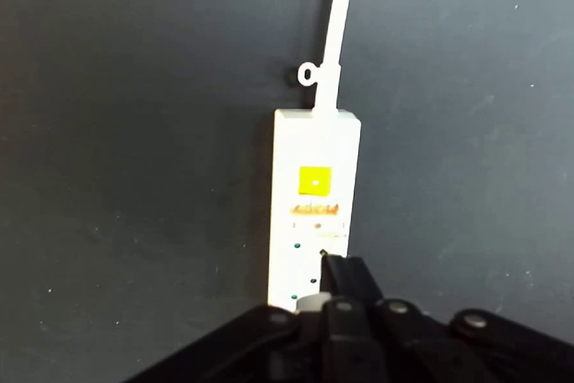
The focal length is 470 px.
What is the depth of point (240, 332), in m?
0.113
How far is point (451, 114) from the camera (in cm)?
32.5
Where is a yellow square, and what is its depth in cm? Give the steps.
Location: (315, 181)
Endpoints: (299, 180), (330, 182)
Size in the image = sqrt((330 - 299)^2 + (182 - 180)^2) = 31 px
True size ≈ 2.0 cm
Depth = focal length * true size / size in the image = 470 * 2.0 / 31 = 30.3 cm
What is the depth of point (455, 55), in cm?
30.9
